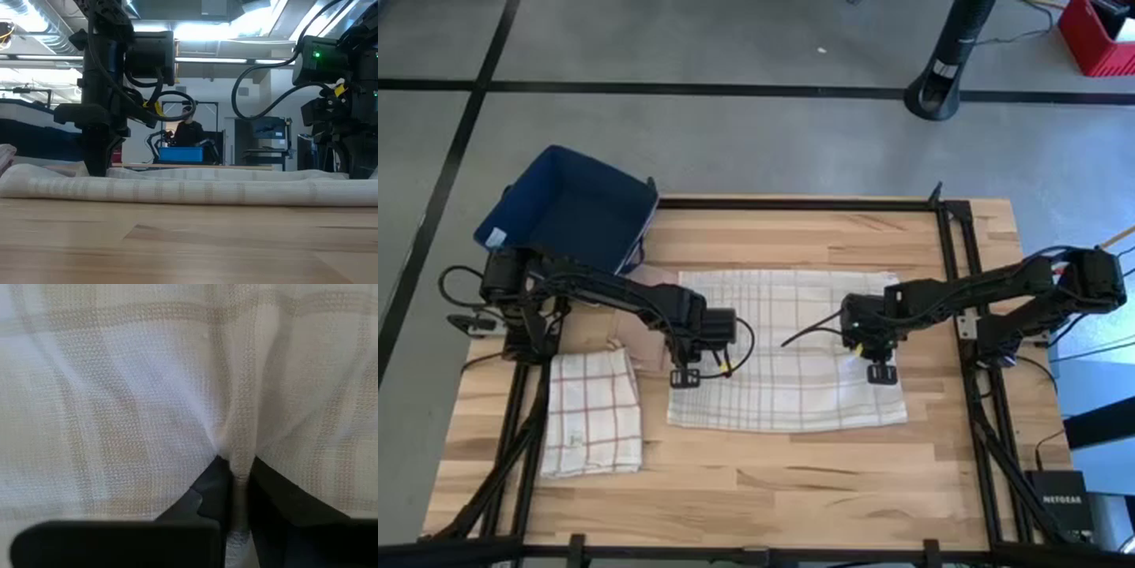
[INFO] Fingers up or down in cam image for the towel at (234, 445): up
